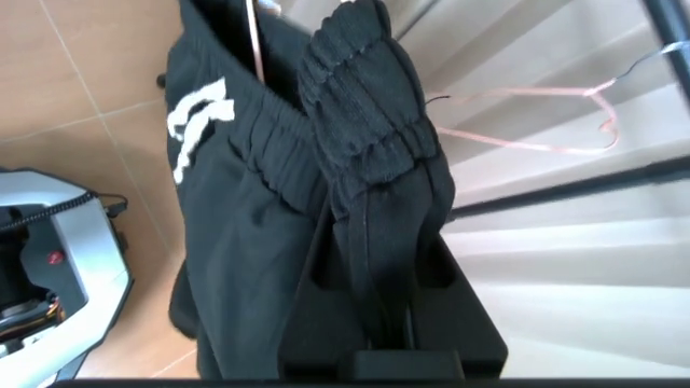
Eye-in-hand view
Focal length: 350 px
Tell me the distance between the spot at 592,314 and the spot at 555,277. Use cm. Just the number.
12.1

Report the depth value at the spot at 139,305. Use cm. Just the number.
107.0

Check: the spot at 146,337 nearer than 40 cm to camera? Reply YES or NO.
NO

